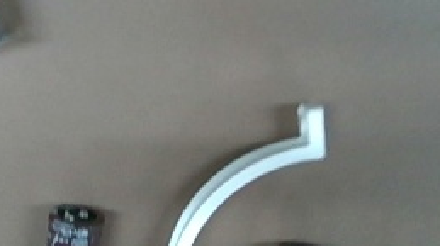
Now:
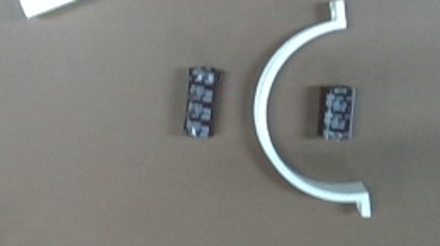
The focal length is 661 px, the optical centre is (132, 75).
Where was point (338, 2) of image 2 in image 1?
[314, 111]
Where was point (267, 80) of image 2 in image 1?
[183, 243]
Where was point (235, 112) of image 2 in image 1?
out of view
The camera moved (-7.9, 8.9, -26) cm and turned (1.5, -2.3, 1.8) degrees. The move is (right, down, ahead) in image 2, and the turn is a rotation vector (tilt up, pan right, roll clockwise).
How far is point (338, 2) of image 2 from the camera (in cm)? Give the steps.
In image 1: (314, 111)
Lens distortion: small
With the camera's turn undone = (314, 111) rotated by (-1.5, 2.3, -1.8) degrees = (345, 123)
Shift in y = 123 - 2 = 121 px
Pixels from centre = 123 - 75 = 48 px
Depth = (focal length · move down - pixels from centre · move ahead) / shift = (661 · 8.9 - 48 · (-26)) / 121 = (5882.9 - (-1248)) / 121 = 7130.9 / 121 = 58.9 cm
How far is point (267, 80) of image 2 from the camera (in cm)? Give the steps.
In image 1: (183, 243)
Lens distortion: small
With the camera's turn undone = (183, 243) rotated by (-1.5, 2.3, -1.8) degrees = (216, 260)
Shift in y = 260 - 80 = 180 px
Pixels from centre = 260 - 75 = 185 px
Depth = (focal length · move down - pixels from centre · move ahead) / shift = (661 · 8.9 - 185 · (-26)) / 180 = (5882.9 - (-4810)) / 180 = 10692.9 / 180 = 59.4 cm
